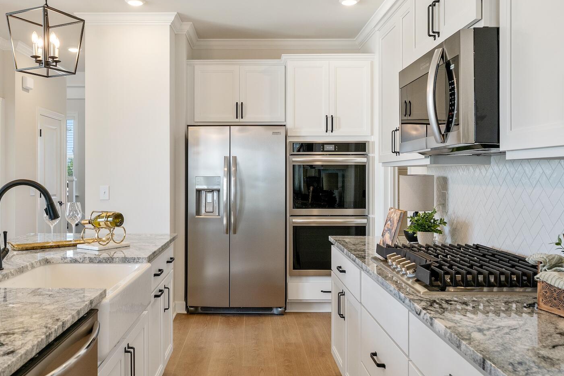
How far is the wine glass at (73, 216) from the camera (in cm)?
302.8
